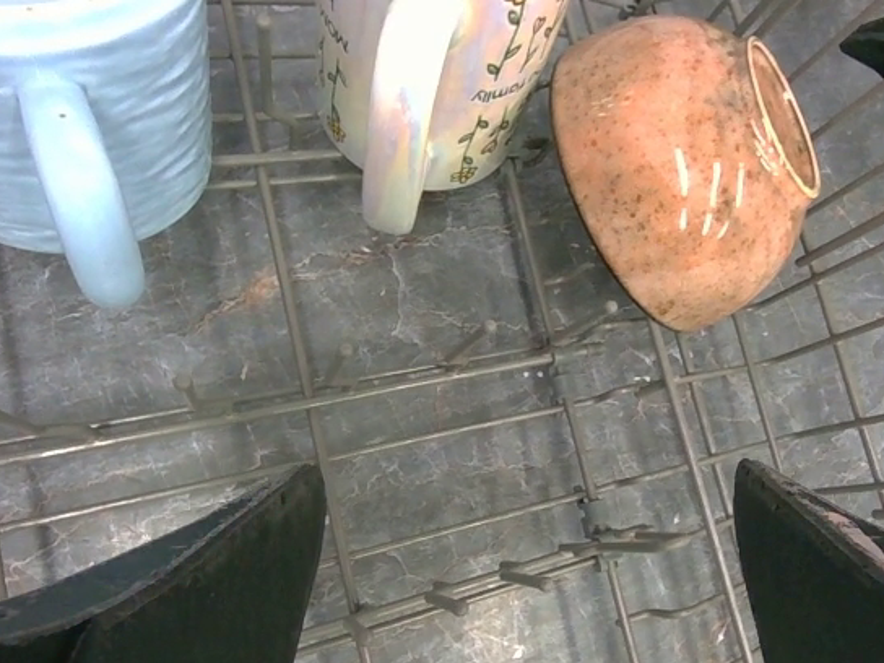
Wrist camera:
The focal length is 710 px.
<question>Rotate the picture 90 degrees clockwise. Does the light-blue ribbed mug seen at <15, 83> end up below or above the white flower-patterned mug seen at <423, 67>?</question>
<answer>above</answer>
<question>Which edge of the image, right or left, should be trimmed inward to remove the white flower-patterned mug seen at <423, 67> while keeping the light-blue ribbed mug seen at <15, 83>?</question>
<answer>right</answer>
